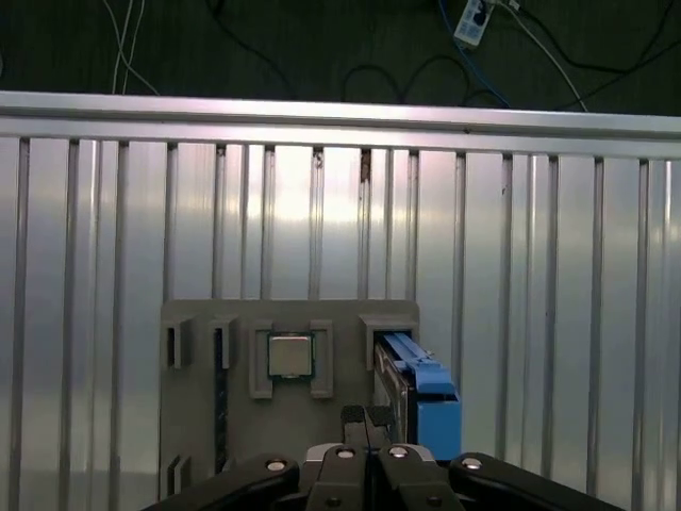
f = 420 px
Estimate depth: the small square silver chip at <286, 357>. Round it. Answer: Depth: 13 inches.
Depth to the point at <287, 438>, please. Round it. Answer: Approximately 13 inches.
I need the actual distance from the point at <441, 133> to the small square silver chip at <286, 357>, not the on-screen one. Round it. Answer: 9 inches or so.
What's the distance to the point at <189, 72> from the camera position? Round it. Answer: The depth is 46 inches.
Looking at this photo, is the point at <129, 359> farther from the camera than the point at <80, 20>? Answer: nope
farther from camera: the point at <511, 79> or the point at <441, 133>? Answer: It would be the point at <511, 79>.
